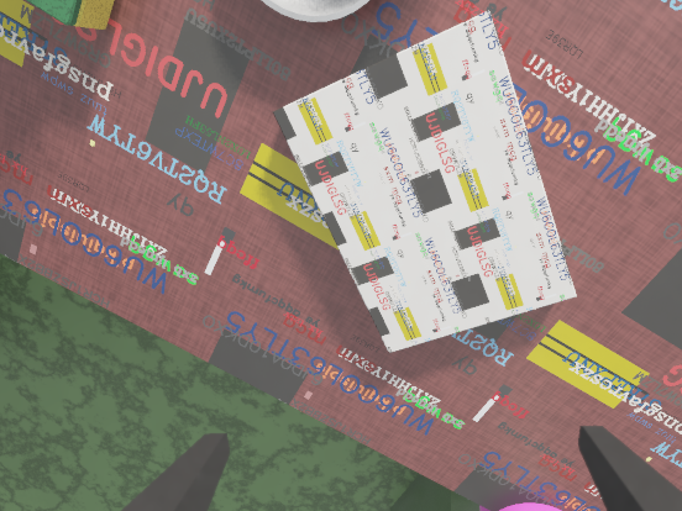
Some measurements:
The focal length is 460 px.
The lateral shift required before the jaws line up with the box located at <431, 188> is 2.1 cm to the right.
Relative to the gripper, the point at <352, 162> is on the left.
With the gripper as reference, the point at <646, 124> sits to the right.
